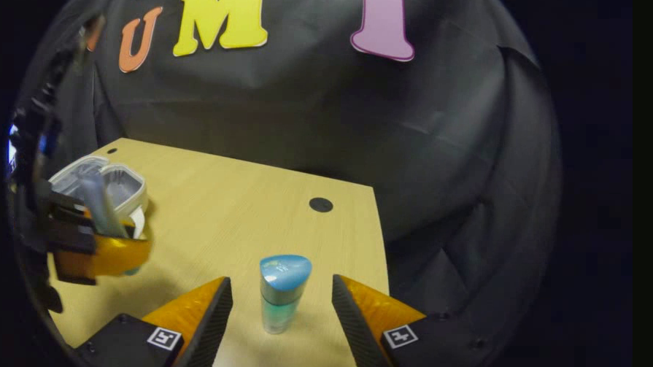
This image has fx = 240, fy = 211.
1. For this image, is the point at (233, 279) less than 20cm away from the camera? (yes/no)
no
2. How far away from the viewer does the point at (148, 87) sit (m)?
That's 0.607m.
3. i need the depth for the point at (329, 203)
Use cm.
That's 57.4cm.
